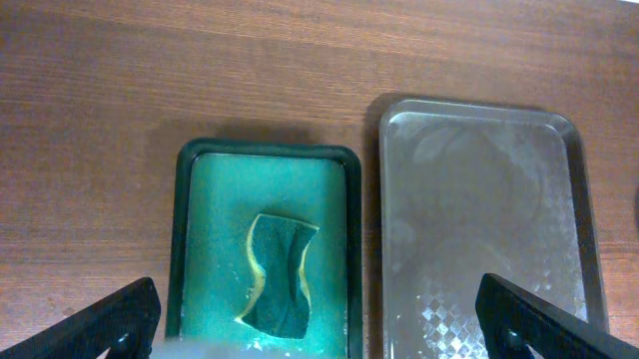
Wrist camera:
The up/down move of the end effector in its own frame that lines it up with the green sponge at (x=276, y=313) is 19 centimetres down.
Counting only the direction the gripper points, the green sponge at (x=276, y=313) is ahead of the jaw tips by 16 centimetres.
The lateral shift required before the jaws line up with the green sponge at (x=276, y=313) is 4 centimetres left.
